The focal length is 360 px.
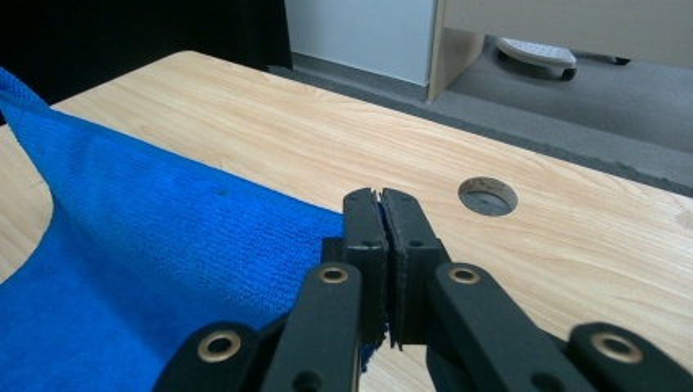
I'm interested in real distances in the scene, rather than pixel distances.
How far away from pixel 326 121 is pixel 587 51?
45.36 inches

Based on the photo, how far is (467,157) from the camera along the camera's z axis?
0.35m

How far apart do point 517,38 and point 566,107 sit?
0.42 meters

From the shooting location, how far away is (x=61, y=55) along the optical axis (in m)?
1.08

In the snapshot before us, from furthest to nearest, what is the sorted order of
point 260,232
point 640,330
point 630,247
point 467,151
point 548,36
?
point 548,36 → point 467,151 → point 630,247 → point 640,330 → point 260,232

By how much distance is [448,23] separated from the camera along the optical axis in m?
1.35

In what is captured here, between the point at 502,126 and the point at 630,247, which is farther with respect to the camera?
the point at 502,126

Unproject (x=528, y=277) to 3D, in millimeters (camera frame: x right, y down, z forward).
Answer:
(130, 58, 251)

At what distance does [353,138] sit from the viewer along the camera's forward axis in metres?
0.39

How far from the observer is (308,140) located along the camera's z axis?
38.6cm

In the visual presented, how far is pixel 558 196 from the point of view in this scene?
1.001ft

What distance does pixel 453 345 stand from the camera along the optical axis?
0.203 feet

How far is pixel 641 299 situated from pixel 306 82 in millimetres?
1656

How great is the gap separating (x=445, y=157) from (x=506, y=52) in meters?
1.64

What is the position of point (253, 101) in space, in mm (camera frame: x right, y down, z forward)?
(-118, -120, 456)

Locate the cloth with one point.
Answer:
[147,245]

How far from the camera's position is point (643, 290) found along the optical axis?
0.24 m
